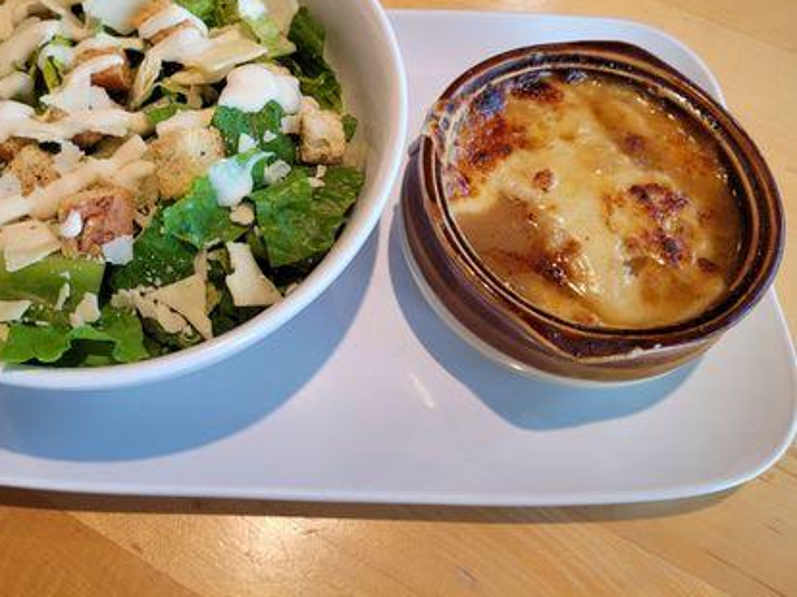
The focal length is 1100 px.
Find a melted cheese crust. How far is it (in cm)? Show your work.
Pixel: (593, 201)
Opposite edges: (459, 128), (728, 274)
Apparent size = sqrt((728 - 459)^2 + (274 - 128)^2) = 306 px
Real size: about 10.7 cm
Distance from the camera = focal length * real size / apparent size = 1100 * 10.7 / 306 = 38.5 cm
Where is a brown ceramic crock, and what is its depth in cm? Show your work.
Pixel: (534, 322)
Opposite edges: (407, 233), (780, 226)
Apparent size = sqrt((780 - 407)^2 + (233 - 226)^2) = 373 px
Real size: about 12.2 cm
Distance from the camera = focal length * real size / apparent size = 1100 * 12.2 / 373 = 36.0 cm
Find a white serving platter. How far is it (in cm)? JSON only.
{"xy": [337, 382], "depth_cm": 36.6}
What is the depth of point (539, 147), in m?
0.394
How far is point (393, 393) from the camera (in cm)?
36.5
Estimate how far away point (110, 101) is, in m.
0.384
